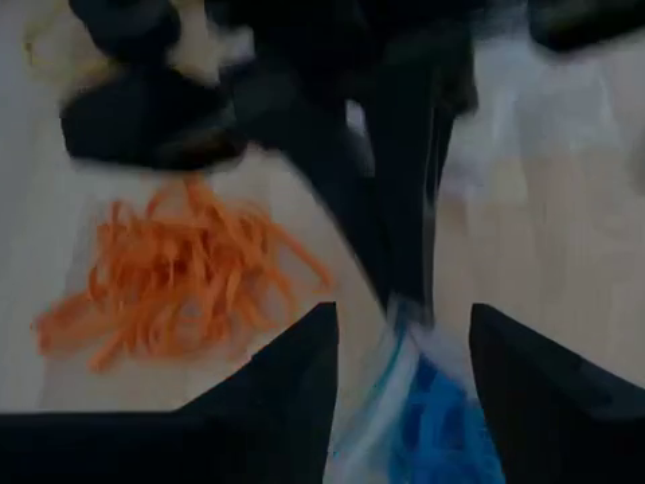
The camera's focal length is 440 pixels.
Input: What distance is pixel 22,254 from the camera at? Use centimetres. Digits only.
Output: 29.9
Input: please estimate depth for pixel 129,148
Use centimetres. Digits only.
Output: 14.4
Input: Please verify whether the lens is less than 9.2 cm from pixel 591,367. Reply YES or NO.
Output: YES
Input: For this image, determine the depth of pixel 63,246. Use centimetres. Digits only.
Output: 29.9
